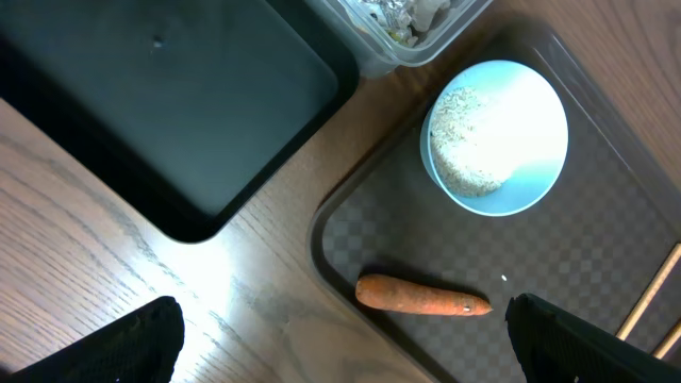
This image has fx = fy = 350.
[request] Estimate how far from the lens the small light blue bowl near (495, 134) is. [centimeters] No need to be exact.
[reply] 30
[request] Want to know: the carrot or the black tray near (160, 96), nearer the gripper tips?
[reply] carrot
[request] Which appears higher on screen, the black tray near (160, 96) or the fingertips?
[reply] the black tray near (160, 96)
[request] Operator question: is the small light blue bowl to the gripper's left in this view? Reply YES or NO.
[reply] NO
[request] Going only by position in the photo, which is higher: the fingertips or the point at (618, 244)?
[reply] the point at (618, 244)
